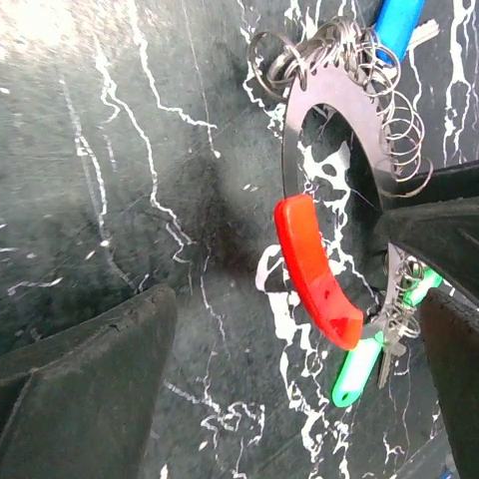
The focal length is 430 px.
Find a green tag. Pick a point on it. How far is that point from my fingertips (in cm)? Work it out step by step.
Where the fingertips would meet: pixel (296, 295), depth ≈ 14.9 cm
Green tag: pixel (354, 367), depth ≈ 23.4 cm
Ahead = object depth - fingertip depth = 23.4 - 14.9 = 8.5 cm
Right of the fingertips ≈ 3.0 cm
Down from the fingertips ≈ 5.0 cm
Distance = √(ahead² + right² + down²) = √(8.5² + 3.0² + 5.0²) = 10.3 cm
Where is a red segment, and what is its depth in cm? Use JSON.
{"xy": [312, 269], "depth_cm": 14.3}
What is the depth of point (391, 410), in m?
0.284
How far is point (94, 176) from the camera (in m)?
0.126
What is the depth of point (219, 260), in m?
0.163
